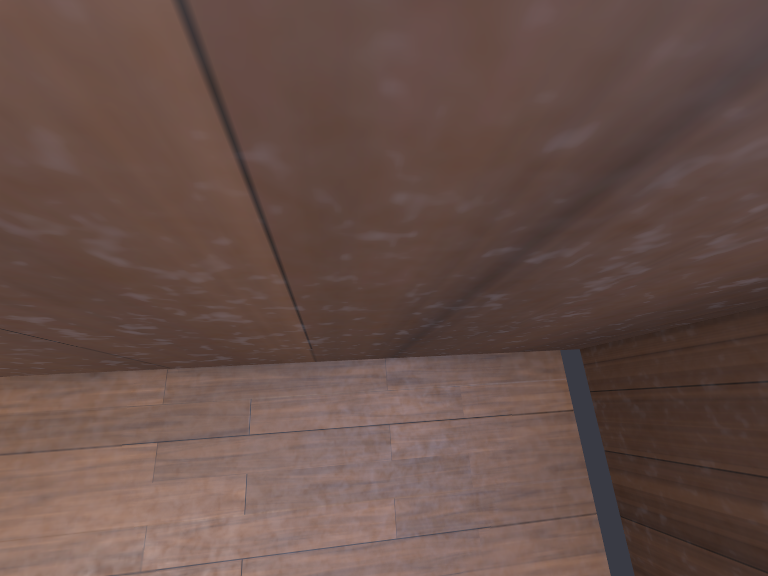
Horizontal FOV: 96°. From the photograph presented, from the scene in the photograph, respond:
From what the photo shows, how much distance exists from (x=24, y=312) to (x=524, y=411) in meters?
1.57

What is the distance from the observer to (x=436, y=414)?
1414 millimetres

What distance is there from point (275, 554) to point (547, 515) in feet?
3.38

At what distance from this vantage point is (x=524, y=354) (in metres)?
1.55

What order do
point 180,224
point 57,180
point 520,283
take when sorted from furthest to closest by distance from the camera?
point 520,283
point 180,224
point 57,180

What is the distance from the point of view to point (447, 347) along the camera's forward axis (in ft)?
4.14

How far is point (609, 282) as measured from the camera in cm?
61.3

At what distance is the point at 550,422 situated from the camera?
1.47m

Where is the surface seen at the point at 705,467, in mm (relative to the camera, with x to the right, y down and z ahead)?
(995, 555, 1064)

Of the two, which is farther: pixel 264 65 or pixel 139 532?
pixel 139 532

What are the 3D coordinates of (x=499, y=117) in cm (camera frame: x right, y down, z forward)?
(7.8, -11.5, 23.2)

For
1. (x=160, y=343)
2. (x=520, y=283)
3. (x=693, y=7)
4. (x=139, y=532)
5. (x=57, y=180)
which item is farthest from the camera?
(x=139, y=532)

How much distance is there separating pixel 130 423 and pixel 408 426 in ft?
3.39

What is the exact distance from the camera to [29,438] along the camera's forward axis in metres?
1.20

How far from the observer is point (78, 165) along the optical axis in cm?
25.0

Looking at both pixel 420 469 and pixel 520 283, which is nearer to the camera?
pixel 520 283

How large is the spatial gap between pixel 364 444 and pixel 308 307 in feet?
2.97

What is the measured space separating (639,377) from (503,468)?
623mm

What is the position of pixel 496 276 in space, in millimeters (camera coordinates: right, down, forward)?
(177, -18, 542)

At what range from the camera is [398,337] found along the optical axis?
100.1cm

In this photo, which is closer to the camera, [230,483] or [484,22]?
[484,22]

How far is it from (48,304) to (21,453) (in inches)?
43.90

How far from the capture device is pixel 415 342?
1.11 meters
